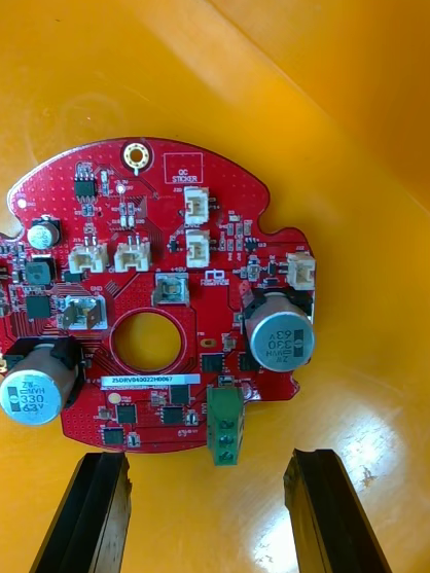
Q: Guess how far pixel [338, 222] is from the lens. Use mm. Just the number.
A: 117
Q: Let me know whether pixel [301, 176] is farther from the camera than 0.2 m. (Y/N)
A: N
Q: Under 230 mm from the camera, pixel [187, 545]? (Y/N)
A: Y
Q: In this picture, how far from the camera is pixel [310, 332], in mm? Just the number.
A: 96
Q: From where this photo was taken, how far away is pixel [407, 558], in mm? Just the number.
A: 137
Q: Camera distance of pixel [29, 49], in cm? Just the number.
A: 10.6
